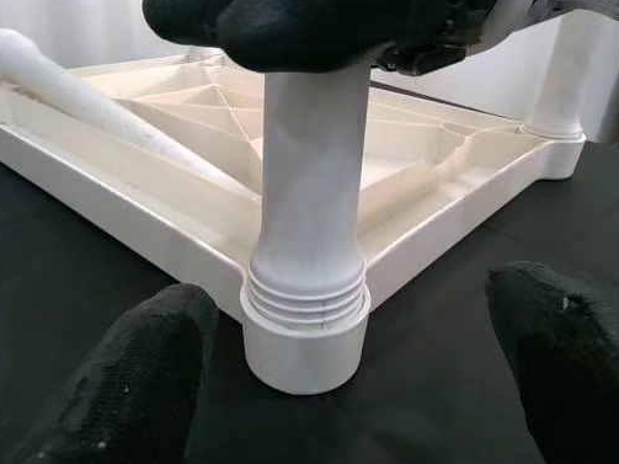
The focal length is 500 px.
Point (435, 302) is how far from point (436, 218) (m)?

approximately 0.046 m

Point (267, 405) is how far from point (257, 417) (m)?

approximately 0.007 m

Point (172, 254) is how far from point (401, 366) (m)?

approximately 0.121 m

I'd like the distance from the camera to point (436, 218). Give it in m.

approximately 0.269 m

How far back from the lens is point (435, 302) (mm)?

approximately 273 mm

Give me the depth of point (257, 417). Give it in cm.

approximately 19.7 cm

